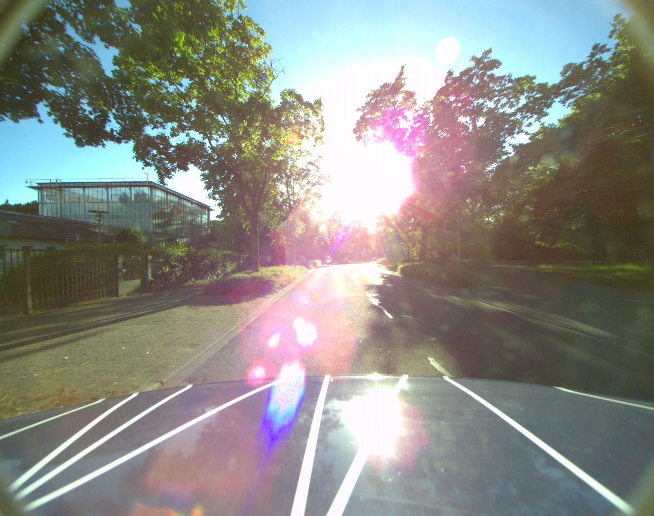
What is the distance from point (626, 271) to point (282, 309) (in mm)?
17263

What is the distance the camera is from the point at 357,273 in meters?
20.3

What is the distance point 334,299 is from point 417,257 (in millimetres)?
40543

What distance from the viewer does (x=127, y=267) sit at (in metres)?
10.4

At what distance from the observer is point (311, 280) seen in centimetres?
1599

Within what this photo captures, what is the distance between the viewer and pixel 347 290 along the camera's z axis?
34.9 ft

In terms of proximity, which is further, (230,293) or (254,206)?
(254,206)

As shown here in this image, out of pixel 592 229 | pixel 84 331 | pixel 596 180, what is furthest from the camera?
pixel 592 229

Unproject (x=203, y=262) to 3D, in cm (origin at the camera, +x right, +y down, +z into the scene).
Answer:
(-757, 15, 1400)

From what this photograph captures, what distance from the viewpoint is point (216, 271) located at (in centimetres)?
1546

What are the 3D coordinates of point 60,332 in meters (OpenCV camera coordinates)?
(-5.88, 1.58, 5.04)

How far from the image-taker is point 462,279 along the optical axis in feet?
34.7

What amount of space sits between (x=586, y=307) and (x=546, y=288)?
12.1 feet

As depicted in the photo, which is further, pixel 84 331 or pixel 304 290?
pixel 304 290

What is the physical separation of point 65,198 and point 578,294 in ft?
165

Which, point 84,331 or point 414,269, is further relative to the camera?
point 414,269

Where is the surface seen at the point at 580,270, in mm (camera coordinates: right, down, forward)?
(15761, 621, 14323)

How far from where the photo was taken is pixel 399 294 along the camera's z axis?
9474 mm

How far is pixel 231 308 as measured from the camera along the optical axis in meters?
7.46

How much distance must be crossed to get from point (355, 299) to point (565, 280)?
10.8 metres

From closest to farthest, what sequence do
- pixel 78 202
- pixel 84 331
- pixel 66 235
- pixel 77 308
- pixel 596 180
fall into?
1. pixel 84 331
2. pixel 77 308
3. pixel 596 180
4. pixel 66 235
5. pixel 78 202

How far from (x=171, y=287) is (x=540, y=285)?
55.9 feet

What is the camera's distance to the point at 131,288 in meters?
8.92
